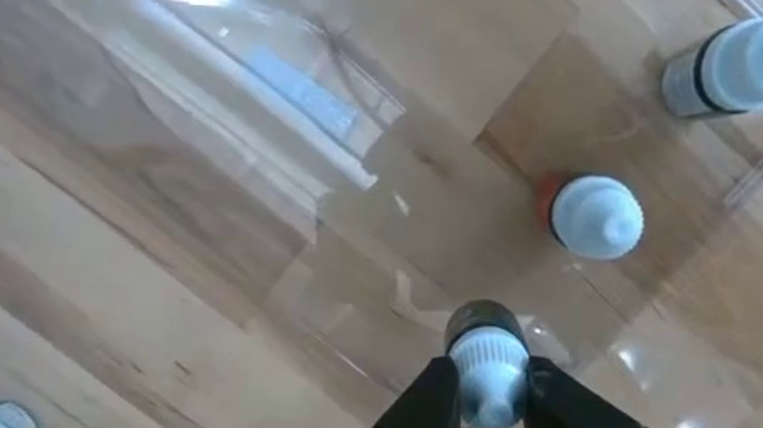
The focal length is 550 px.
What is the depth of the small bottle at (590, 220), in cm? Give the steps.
Actual span ≈ 1.9 cm
Opposite edges: (590, 175), (590, 257)
Span in pixels = 257 - 175 = 82 px
Distance from the camera = focal length · actual span / span in pixels = 550 · 1.9 / 82 = 12.7 cm
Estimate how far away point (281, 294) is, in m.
0.167
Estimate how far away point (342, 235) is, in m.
0.162
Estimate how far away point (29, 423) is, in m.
0.179
